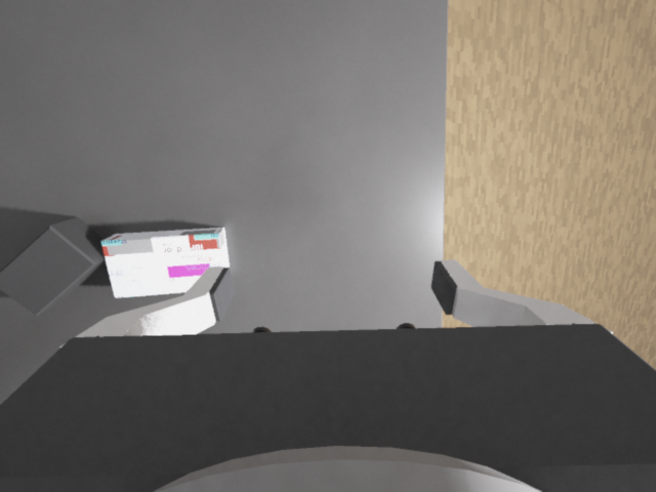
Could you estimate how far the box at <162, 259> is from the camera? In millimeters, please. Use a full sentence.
Measured from the camera, the box at <162, 259> is 220 mm away.

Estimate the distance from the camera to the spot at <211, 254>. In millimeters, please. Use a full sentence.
The spot at <211, 254> has a depth from the camera of 225 mm.

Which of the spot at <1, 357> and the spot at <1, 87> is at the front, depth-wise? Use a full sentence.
The spot at <1, 357> and the spot at <1, 87> differ in depth, and the closer of them is the spot at <1, 87>.

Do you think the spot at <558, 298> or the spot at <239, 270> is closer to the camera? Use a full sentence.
Checking the spot at <558, 298> against the spot at <239, 270>, the one with less depth is the spot at <239, 270>.

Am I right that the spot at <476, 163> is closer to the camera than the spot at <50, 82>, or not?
no

